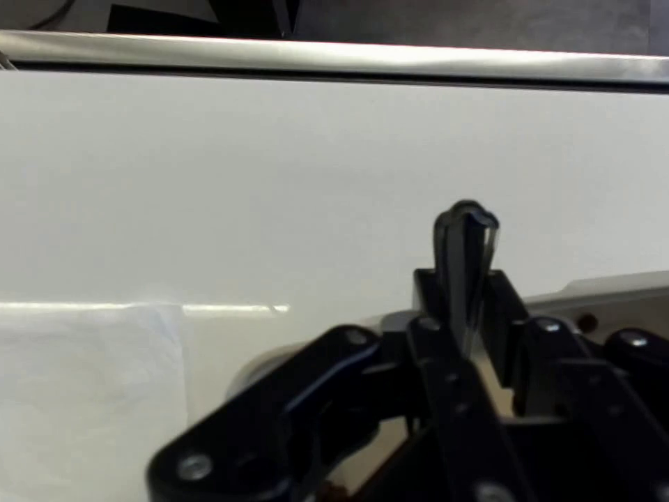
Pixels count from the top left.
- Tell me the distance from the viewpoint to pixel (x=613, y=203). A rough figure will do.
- 27 centimetres
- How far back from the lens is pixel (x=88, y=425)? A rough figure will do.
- 27 centimetres
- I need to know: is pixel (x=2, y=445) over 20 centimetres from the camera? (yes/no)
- yes
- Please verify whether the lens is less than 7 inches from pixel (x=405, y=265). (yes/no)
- no
